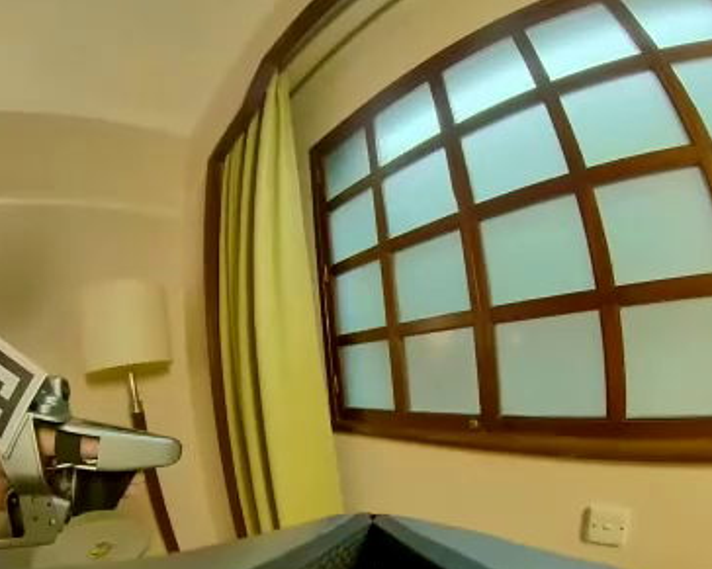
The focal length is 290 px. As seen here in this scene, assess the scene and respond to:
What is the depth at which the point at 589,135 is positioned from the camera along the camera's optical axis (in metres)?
0.554

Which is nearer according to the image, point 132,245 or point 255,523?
point 255,523

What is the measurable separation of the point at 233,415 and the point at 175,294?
2.920 feet

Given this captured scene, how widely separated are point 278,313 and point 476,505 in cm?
81.9

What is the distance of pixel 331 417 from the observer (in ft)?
3.338

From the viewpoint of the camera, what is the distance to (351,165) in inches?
44.52

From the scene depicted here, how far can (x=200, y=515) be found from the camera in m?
1.166

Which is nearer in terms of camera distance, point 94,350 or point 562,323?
point 562,323

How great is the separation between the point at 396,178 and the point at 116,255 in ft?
4.926

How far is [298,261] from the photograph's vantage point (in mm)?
1031

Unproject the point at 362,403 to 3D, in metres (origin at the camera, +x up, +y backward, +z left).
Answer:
(-0.404, -0.944, -0.022)

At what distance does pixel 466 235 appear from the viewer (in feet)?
2.455

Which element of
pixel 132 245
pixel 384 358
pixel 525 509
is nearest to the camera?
pixel 525 509

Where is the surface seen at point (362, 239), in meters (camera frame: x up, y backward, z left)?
(0.155, -1.033, -0.023)

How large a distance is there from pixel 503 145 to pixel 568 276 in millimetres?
374

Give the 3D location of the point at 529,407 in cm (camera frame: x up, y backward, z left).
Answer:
(-26.3, -56.3, -39.7)

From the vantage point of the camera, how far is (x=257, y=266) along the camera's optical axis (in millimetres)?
981

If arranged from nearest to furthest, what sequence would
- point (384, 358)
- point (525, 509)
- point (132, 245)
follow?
point (525, 509) < point (384, 358) < point (132, 245)

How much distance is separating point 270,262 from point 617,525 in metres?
1.181

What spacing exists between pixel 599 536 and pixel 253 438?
3.420 ft

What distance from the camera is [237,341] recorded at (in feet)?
3.467

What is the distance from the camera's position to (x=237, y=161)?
128.9 centimetres

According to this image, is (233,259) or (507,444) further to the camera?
(233,259)
